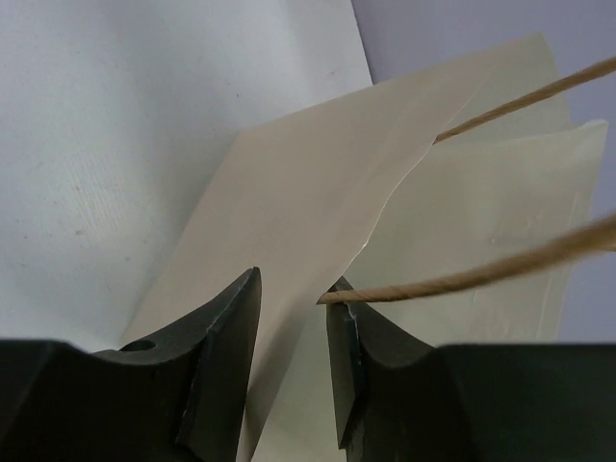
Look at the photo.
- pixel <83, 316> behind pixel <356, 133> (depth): 3.8 inches
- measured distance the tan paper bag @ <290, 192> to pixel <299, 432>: 7.3 inches
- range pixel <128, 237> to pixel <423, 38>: 16.5 inches
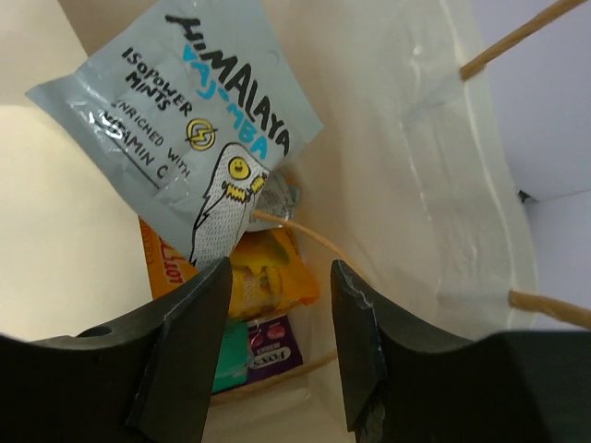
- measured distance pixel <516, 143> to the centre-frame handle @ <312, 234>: 11.7 inches
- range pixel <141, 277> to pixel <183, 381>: 11.9 inches
